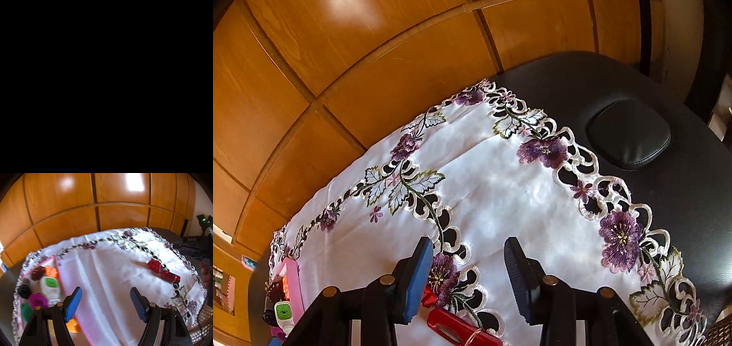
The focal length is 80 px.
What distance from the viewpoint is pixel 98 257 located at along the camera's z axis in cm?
28.6

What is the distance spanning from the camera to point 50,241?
406 millimetres

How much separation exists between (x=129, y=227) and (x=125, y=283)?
1.476 ft

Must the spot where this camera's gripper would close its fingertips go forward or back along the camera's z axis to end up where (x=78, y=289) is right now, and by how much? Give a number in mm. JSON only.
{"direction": "back", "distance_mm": 28}

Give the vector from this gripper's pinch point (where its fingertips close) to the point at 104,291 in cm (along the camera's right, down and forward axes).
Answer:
(-0.4, 3.1, 6.9)

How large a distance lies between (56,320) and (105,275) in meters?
0.192

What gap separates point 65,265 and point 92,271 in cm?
10.7

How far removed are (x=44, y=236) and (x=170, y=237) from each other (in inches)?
31.49

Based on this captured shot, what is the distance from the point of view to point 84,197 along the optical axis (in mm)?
300

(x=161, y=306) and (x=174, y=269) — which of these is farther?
(x=174, y=269)

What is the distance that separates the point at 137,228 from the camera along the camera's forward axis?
0.447 metres

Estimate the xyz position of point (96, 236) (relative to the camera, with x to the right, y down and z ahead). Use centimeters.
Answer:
(-4.7, -15.3, 39.7)

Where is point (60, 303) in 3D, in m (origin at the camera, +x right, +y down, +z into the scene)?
(-0.048, 0.040, 0.070)

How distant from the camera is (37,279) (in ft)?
0.691

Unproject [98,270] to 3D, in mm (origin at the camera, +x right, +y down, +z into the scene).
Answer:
(-24, 13, 247)

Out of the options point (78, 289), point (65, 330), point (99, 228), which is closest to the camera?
point (65, 330)

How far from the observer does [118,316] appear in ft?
0.507

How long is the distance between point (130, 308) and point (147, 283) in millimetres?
91

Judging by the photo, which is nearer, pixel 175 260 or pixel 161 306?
pixel 161 306

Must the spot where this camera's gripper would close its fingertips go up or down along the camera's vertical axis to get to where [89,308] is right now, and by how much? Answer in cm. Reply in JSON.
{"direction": "down", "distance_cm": 6.3}

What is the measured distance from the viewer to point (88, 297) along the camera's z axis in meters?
0.189

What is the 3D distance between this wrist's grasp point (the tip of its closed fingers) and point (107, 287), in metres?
0.079

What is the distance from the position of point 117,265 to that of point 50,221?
16.77 inches

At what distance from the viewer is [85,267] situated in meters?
0.257

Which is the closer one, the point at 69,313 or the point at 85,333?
the point at 69,313

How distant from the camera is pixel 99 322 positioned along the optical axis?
14.7 centimetres

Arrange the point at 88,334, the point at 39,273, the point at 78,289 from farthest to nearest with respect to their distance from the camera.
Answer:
the point at 39,273, the point at 88,334, the point at 78,289
